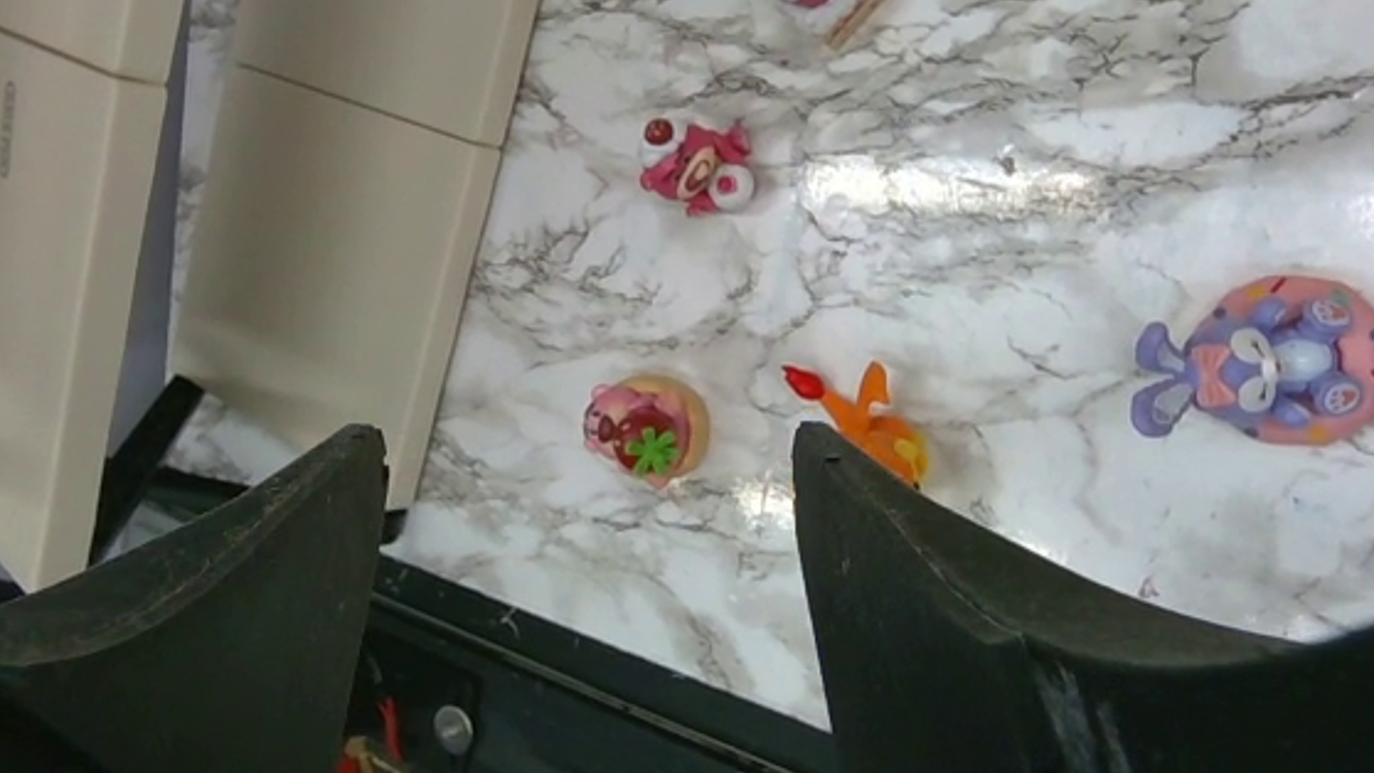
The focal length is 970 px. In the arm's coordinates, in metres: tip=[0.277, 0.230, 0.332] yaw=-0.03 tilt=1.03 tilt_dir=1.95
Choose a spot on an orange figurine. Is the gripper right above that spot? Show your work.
Orange figurine: at (882, 434)
Where the gripper would land: (1022, 380)
Error right in the picture ≈ -0.051 m
Error up in the picture ≈ -0.023 m
Picture right, in the arm's axes = (cos(yaw), sin(yaw)) = (cos(-0.03), sin(-0.03)) = (1.000, -0.030)
Picture up, in the arm's axes = (-sin(yaw), cos(yaw)) = (0.030, 1.000)
Move = error right * picture right + error up * picture up = -0.051 * (1.000, -0.030) + (-0.023) * (0.030, 1.000) = (-0.052, -0.021) m
Target = tip + move = (0.277, 0.230) + (-0.052, -0.021) = (0.225, 0.209) m
Distance to move = sqrt((-0.052)^2 + (-0.021)^2) = 0.056 m
Lined up (within 0.02 m)? 0.056 >= 0.02, so no
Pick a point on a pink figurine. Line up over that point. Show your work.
Pink figurine: at (698, 163)
Where the gripper would land: (1022, 380)
Error right in the picture ≈ -0.130 m
Error up in the picture ≈ 0.101 m
Picture right, in the arm's axes = (cos(yaw), sin(yaw)) = (cos(-0.03), sin(-0.03)) = (1.000, -0.030)
Picture up, in the arm's axes = (-sin(yaw), cos(yaw)) = (0.030, 1.000)
Move = error right * picture right + error up * picture up = -0.130 * (1.000, -0.030) + 0.101 * (0.030, 1.000) = (-0.127, 0.105) m
Target = tip + move = (0.277, 0.230) + (-0.127, 0.105) = (0.150, 0.335) m
Distance to move = sqrt((-0.127)^2 + 0.105^2) = 0.165 m
Already lined up (within 0.02 m)? 0.165 >= 0.02, so no
